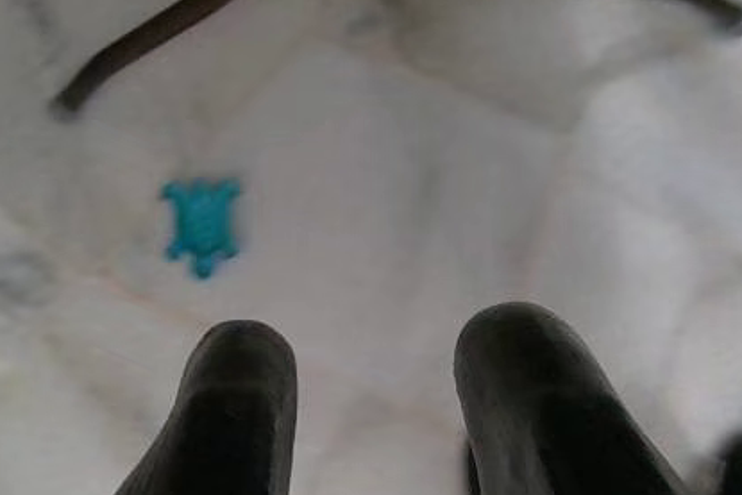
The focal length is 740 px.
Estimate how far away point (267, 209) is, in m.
0.67
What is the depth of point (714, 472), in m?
0.64
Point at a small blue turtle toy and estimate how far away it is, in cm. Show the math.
Location: (204, 222)
Edge pixels: (201, 179), (201, 277)
Apparent span = 277 - 179 = 98 px
Actual span ~ 8.8 cm
Distance = focal length * actual span / apparent span = 740 * 8.8 / 98 = 66.4 cm
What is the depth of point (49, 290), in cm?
68.3
